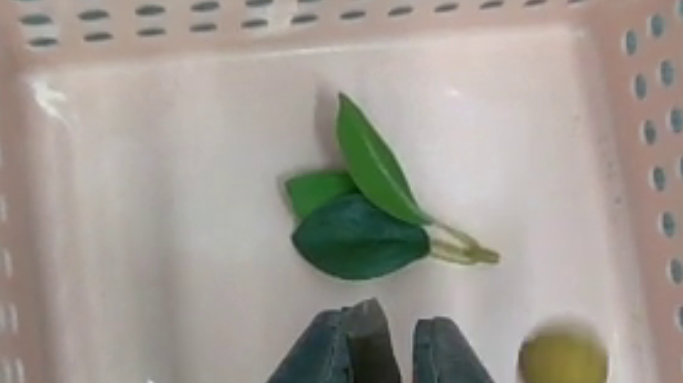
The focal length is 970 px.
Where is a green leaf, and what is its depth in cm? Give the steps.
Pixel: (347, 239)
Opposite edges: (311, 215), (403, 267)
Size in pixels = sqrt((403 - 311)^2 + (267 - 215)^2) = 106 px
True size ≈ 3.2 cm
Distance = focal length * true size / size in pixels = 970 * 3.2 / 106 = 29.3 cm
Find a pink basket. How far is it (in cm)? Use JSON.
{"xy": [576, 87], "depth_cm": 32.3}
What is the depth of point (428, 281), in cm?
30.2
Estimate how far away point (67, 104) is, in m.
0.284
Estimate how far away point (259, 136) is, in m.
0.296
